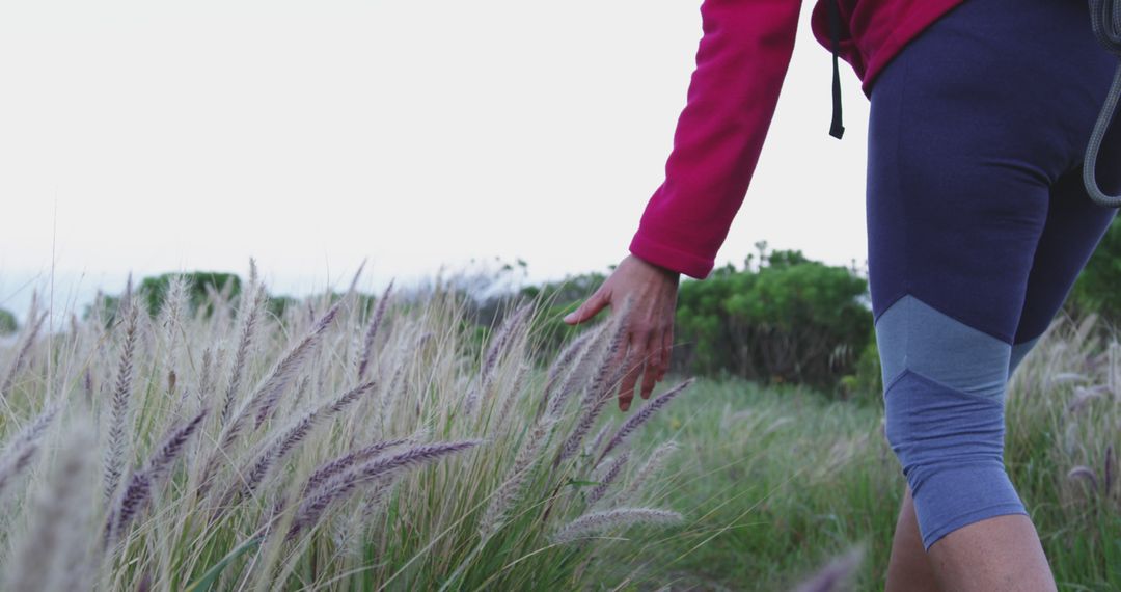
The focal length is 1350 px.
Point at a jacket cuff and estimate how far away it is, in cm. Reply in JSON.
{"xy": [670, 257], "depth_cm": 163.8}
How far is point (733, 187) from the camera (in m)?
1.657
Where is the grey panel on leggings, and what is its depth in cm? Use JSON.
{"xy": [940, 349], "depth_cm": 144.8}
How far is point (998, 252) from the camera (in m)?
1.435
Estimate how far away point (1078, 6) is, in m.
1.449
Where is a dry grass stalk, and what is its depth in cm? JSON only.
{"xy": [121, 406], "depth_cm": 130.3}
